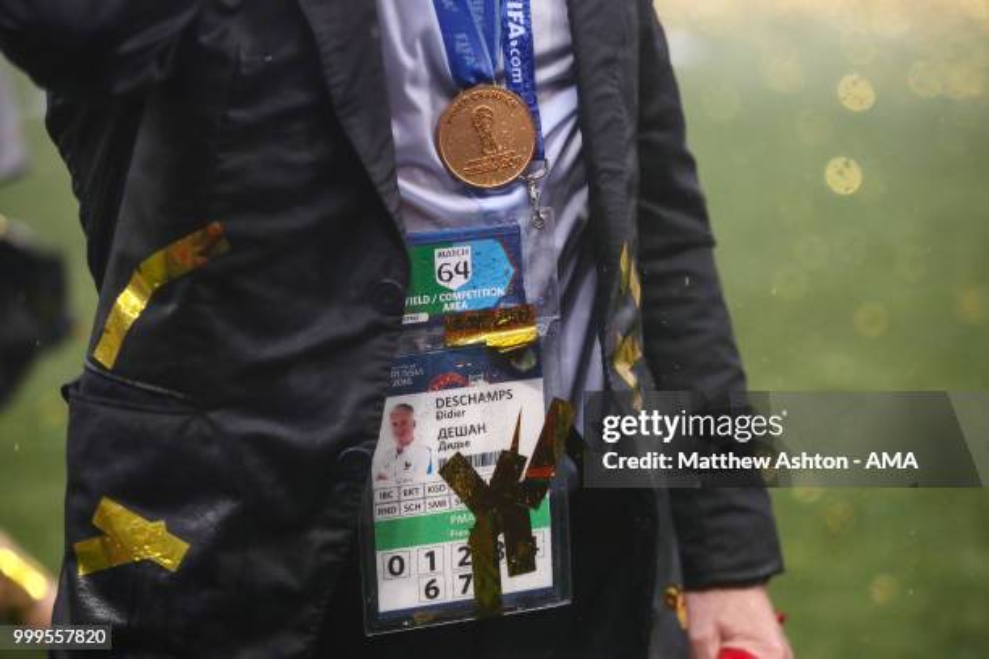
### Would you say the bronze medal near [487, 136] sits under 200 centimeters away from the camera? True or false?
True.

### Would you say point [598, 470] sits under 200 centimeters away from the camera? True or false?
True.

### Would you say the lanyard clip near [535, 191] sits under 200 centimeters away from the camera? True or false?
True.

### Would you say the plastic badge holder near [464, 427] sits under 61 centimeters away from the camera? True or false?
False.

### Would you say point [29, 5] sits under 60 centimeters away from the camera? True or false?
False.

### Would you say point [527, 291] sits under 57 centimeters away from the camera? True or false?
False.

